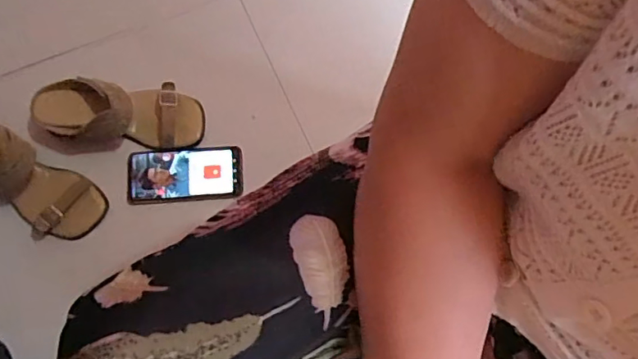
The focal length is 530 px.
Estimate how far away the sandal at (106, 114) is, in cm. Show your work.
Edges: (29, 109), (205, 118)
Physical size across the view ~ 25.8 cm
Size in pixels = sqrt((205 - 29)**2 + (118 - 109)**2) = 176 px
Depth = focal length * physical size / size in pixels = 530 * 25.8 / 176 = 77.7 cm
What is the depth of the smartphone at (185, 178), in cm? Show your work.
Edges: (127, 178), (242, 172)
Physical size across the view ~ 17.1 cm
Size in pixels = sqrt((242 - 127)**2 + (178 - 172)**2) = 115 px
Depth = focal length * physical size / size in pixels = 530 * 17.1 / 115 = 78.8 cm
